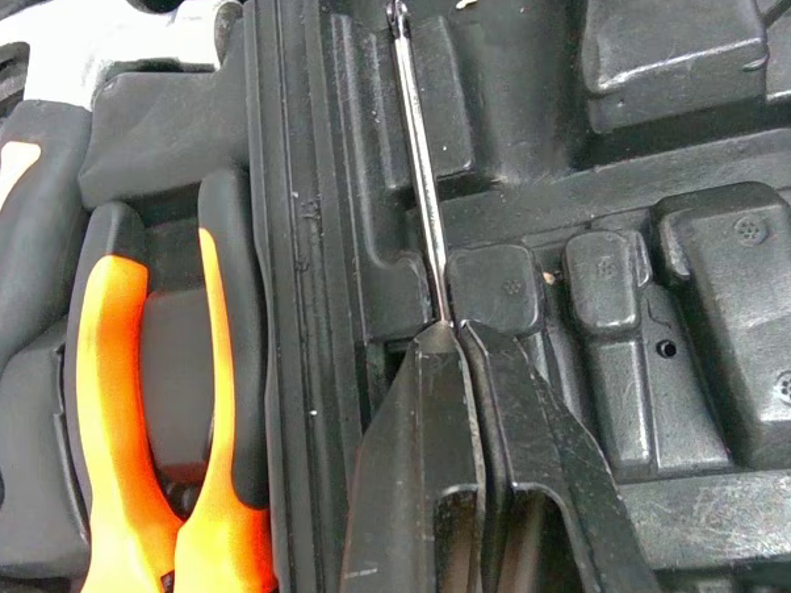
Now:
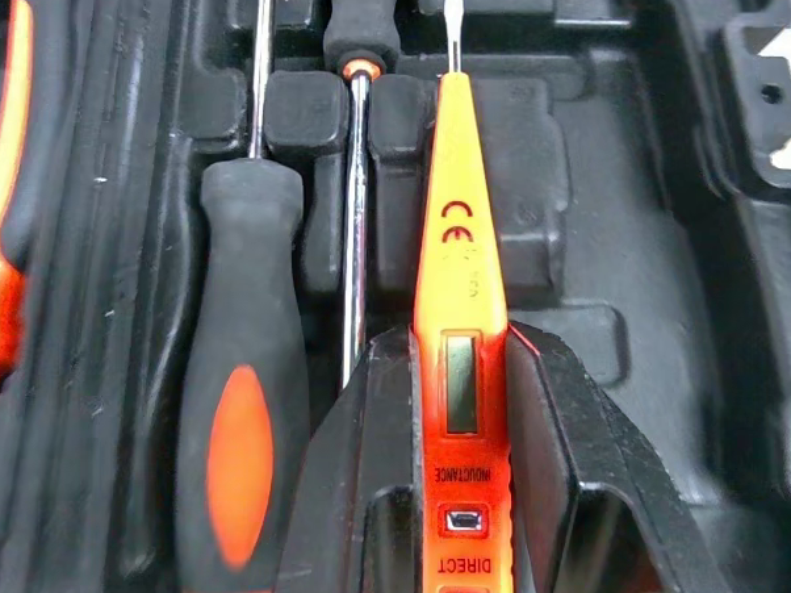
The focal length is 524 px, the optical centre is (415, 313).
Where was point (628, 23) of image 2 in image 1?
out of view
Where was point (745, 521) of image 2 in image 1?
out of view
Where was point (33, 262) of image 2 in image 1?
[273, 510]
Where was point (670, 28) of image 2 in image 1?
out of view
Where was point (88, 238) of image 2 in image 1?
[316, 480]
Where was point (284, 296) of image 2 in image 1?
hidden
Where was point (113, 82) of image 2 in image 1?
[301, 303]
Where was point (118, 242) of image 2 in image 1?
[345, 481]
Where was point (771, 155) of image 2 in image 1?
out of view
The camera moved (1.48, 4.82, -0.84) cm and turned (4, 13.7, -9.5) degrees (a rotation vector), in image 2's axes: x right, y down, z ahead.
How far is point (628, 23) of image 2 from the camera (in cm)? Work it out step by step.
Same point in image 1: out of view, so can't triangulate
Depth by eye: about 13.3 cm
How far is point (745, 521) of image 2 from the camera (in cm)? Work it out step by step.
Same point in image 1: out of view, so can't triangulate
Depth by eye: about 10.5 cm
